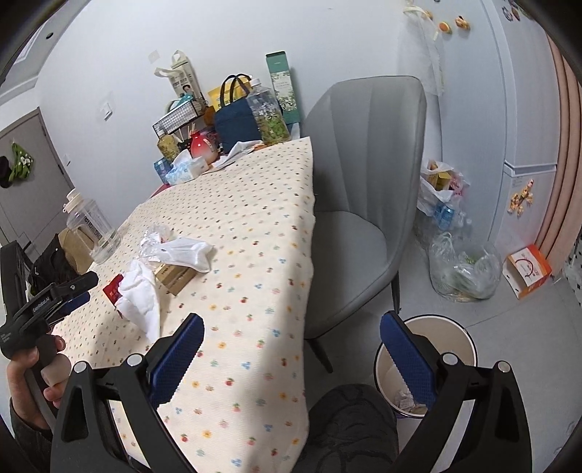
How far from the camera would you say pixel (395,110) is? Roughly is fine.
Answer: 416 millimetres
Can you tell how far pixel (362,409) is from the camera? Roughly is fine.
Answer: 265 millimetres
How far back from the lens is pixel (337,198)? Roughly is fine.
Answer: 776 millimetres
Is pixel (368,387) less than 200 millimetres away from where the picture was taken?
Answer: no
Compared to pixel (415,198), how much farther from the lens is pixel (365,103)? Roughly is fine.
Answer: 100 millimetres
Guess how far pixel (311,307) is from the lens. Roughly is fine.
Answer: 552 millimetres
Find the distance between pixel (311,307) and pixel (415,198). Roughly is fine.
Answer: 366 millimetres
